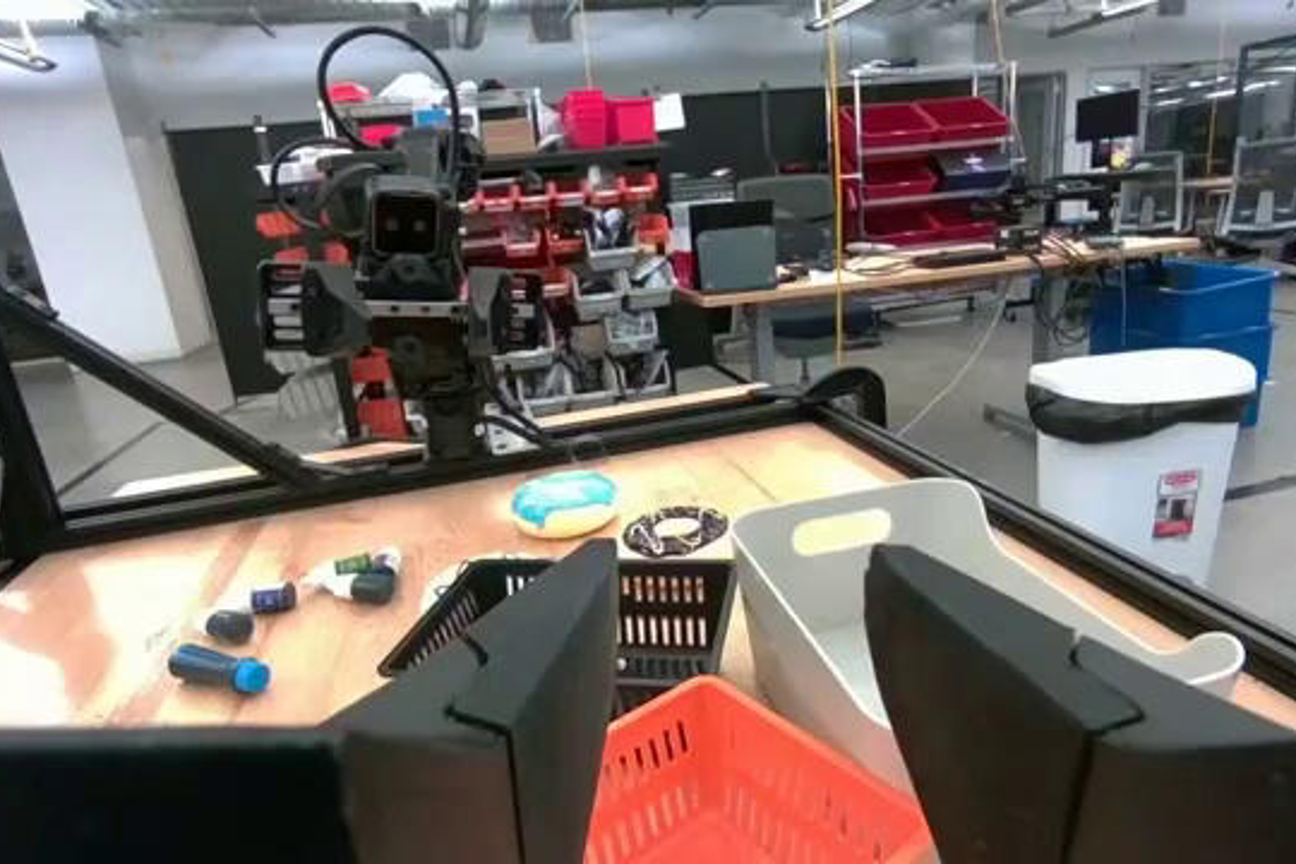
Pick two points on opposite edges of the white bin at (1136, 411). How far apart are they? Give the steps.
Actual size ≈ 43.5 cm
Opposite edges: (1034, 423), (1227, 472)
Size in the image = √((1227 − 1034)² + (472 − 423)²) = 199 px
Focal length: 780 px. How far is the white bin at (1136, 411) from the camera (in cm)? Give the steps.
Distance = focal length × actual size / size in the image = 780 × 43.5 / 199 = 170.5 cm
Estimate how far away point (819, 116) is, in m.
4.61
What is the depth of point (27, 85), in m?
4.06
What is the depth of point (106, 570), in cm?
60.0
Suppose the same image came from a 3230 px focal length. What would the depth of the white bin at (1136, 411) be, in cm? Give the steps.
Distance = focal length × actual size / size in the image = 3230 × 43.5 / 199 = 706.1 cm
